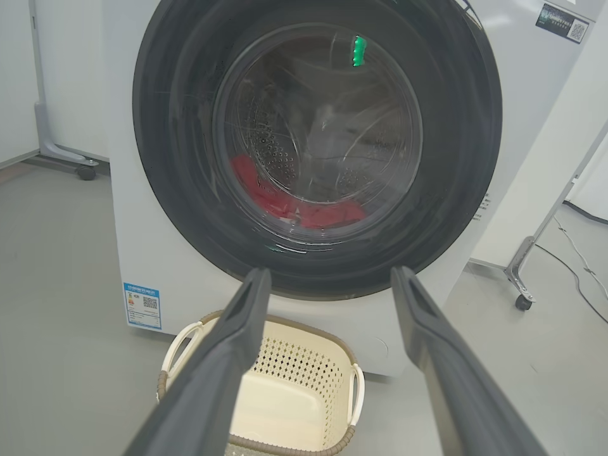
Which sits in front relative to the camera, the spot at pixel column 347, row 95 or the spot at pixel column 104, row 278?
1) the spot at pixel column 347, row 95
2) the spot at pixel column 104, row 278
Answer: 1)
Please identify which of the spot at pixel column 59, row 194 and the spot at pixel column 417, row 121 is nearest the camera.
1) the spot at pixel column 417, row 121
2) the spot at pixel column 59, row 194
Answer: 1)
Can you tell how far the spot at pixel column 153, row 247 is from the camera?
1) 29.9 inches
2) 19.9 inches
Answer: 2)
